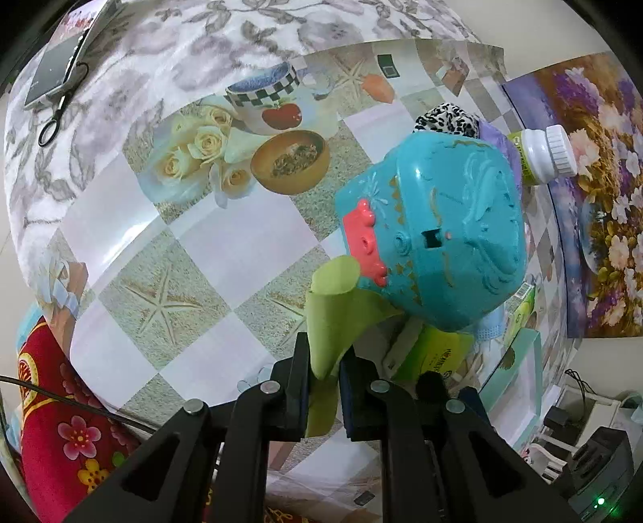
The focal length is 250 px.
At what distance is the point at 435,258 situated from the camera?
3.07 inches

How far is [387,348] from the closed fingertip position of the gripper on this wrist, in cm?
5.9

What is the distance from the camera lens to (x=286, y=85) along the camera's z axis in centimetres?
12.9

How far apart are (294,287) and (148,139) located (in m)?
0.132

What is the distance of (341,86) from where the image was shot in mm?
144

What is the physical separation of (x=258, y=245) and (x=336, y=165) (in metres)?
0.072

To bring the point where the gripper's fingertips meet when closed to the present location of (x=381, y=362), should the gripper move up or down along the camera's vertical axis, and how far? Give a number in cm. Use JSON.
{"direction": "down", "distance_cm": 2.5}

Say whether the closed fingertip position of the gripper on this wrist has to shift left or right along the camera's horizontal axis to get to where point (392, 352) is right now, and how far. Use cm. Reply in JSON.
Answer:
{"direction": "right", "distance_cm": 4.9}

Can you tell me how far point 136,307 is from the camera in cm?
11.6

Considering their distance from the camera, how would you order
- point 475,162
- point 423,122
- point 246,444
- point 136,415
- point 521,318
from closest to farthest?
point 246,444
point 475,162
point 136,415
point 423,122
point 521,318

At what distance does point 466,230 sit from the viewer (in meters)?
0.077

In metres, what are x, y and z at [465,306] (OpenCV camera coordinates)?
(0.055, 0.011, 0.082)

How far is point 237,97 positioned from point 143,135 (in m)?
0.064

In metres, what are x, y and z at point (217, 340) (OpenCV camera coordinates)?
(-0.062, 0.039, 0.136)

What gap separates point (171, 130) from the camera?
108 mm

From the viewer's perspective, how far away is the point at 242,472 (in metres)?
0.042

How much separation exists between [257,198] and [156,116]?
0.095 meters

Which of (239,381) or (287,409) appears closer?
(287,409)

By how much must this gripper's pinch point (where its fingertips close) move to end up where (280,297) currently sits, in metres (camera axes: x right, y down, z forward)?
(-0.024, -0.022, 0.017)

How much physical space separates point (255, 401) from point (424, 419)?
5.4cm

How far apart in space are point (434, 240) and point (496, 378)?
0.262 meters

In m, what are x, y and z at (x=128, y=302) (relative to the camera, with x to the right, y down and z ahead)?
(-0.115, 0.016, 0.114)

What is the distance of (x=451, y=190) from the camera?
74 mm

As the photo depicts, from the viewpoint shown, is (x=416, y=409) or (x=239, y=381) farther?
(x=239, y=381)

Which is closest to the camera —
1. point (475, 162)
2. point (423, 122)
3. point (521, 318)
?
point (475, 162)

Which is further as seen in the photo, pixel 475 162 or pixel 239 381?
pixel 239 381

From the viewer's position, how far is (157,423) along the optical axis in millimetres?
122
